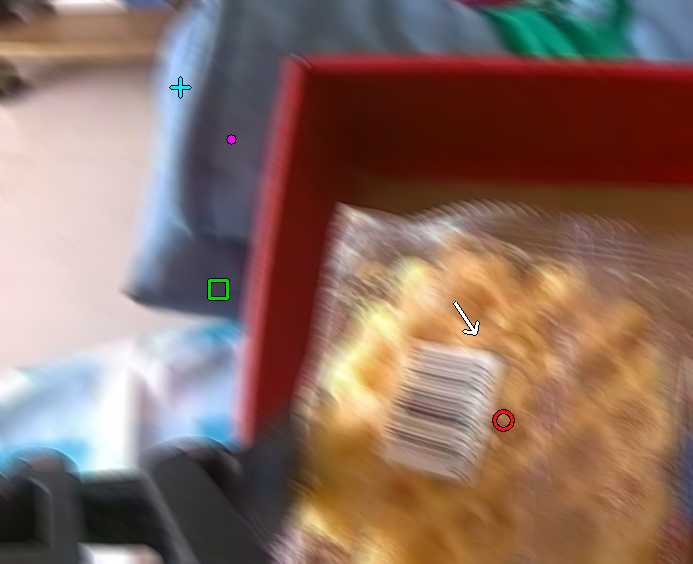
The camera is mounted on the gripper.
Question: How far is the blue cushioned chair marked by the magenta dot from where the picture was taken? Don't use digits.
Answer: twenty-eight centimetres

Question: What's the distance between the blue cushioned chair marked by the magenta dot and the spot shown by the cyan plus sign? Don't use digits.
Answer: four centimetres

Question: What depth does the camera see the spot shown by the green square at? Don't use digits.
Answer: thirty centimetres

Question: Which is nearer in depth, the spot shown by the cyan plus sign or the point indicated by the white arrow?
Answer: the point indicated by the white arrow

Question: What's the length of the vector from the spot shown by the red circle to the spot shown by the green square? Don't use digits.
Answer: twenty centimetres

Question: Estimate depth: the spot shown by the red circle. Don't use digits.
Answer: twelve centimetres

